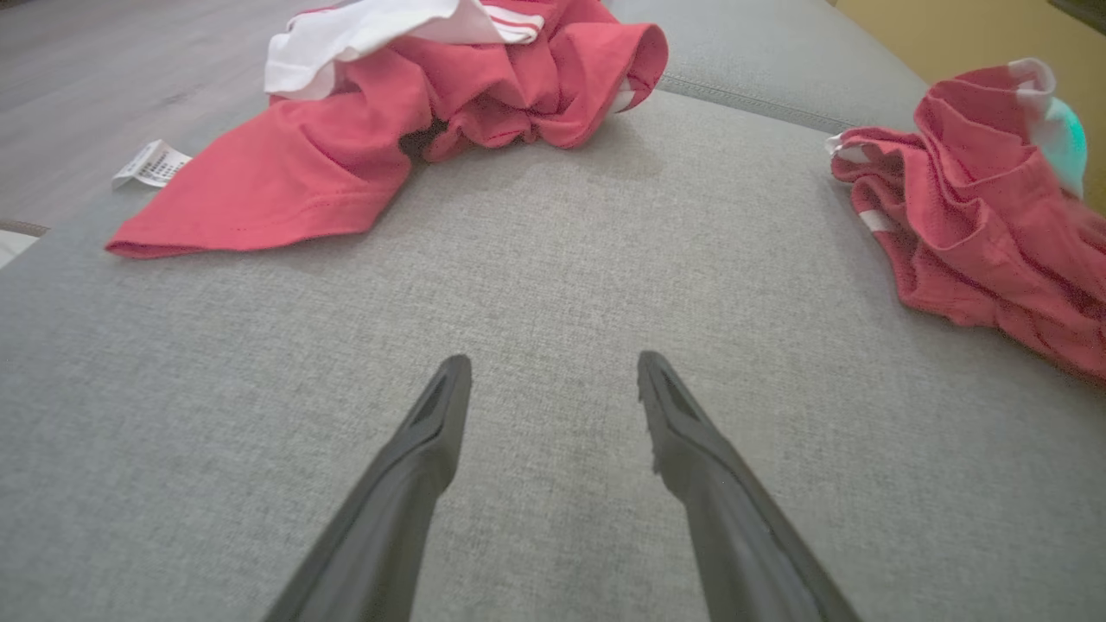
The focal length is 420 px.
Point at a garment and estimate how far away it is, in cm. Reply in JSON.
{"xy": [294, 180], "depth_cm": 17.0}
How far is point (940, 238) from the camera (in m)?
0.17
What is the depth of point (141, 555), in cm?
11.3
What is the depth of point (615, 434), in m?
0.14
